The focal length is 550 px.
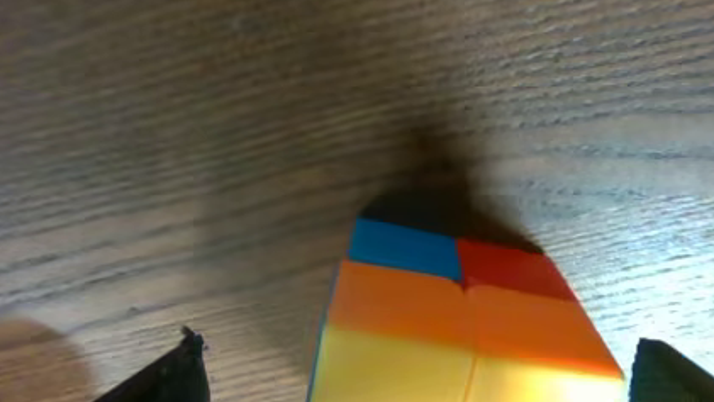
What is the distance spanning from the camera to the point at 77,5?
123 millimetres

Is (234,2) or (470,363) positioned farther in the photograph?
(234,2)

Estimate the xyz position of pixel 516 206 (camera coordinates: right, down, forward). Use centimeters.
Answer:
(3.8, 0.1, 12.9)

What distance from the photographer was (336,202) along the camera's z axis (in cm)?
13.2

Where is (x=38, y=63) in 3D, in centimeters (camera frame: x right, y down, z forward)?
(-7.1, -3.1, 12.7)

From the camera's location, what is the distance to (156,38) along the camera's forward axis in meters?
0.124

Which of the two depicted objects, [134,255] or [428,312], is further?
[134,255]

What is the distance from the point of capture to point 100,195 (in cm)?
13.6

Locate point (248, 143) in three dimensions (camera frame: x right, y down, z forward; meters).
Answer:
(-0.025, -0.013, 0.129)

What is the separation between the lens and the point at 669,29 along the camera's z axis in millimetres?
114

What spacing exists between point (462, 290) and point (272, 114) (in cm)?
5.8

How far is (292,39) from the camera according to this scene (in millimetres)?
121

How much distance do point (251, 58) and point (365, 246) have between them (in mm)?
49

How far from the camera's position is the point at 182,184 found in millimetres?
133

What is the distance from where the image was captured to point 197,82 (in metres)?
0.126

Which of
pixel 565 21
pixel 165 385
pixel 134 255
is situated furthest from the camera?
pixel 134 255

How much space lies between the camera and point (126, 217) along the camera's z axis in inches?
5.40

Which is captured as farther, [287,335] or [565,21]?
[287,335]

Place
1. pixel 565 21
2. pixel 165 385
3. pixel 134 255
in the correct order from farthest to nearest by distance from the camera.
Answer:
pixel 134 255 > pixel 565 21 > pixel 165 385

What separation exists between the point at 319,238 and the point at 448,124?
0.041 meters

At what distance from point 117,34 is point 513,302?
0.333 ft

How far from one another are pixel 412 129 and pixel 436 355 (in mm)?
56
